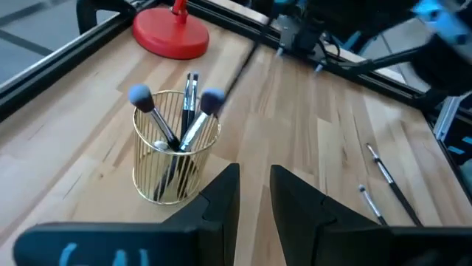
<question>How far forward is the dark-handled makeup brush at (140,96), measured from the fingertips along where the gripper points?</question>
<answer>About 101 mm.</answer>
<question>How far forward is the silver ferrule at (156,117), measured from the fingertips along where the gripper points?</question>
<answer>About 114 mm.</answer>
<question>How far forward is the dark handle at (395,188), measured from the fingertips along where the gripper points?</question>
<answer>About 250 mm.</answer>
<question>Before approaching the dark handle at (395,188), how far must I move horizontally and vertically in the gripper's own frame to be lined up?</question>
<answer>255 mm to the right, 166 mm down.</answer>
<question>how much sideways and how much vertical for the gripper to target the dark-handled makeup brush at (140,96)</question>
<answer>92 mm to the left, 18 mm up.</answer>
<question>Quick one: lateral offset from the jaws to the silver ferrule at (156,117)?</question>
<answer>85 mm to the left.</answer>
